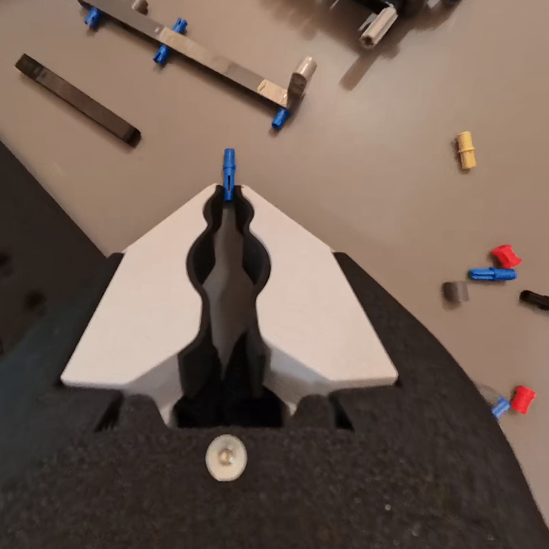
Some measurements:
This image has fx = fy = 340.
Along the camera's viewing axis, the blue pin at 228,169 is 14.4 cm out.
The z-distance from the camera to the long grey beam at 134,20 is 13.5 cm.
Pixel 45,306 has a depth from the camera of 12.6 cm.
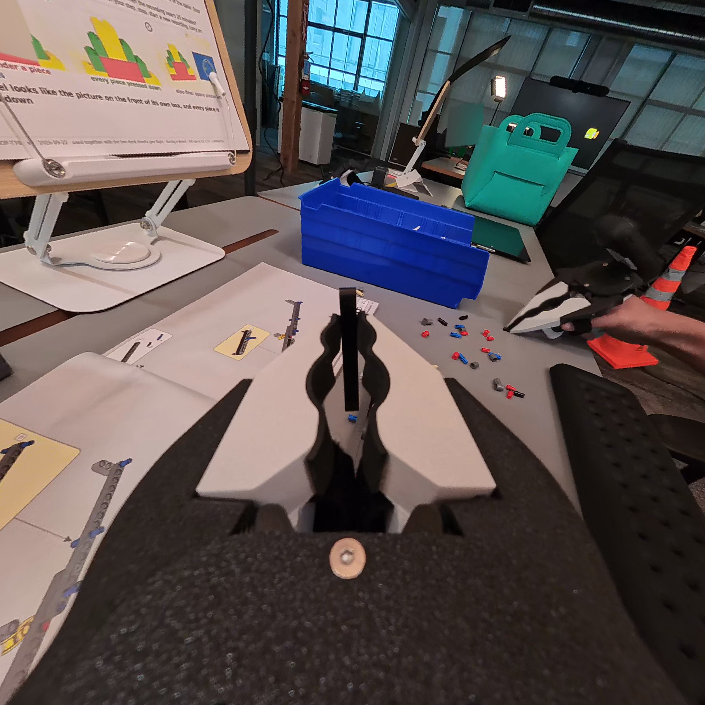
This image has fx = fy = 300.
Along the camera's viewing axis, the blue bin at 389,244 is 43.2 cm out.
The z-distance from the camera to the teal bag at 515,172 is 106.2 cm.
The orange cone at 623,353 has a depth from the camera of 187.5 cm.
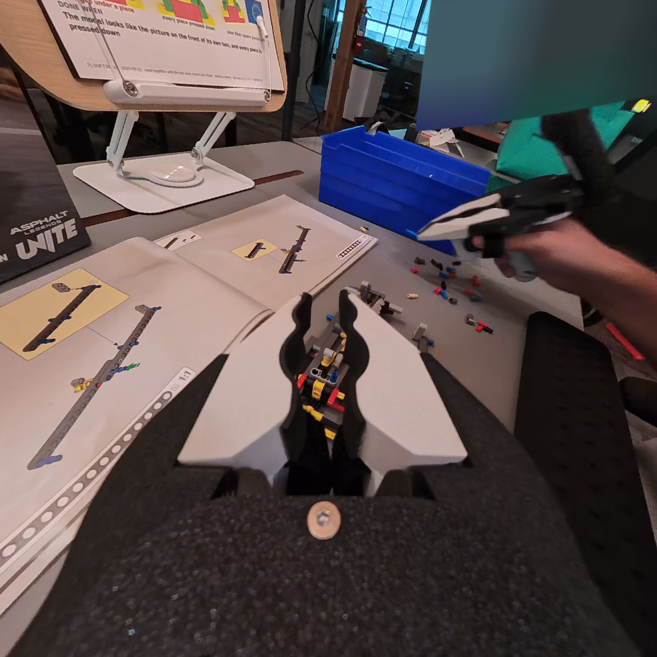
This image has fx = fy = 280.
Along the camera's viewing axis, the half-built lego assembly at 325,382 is 21.7 cm out.
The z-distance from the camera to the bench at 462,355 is 31.0 cm.
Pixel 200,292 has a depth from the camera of 26.3 cm.
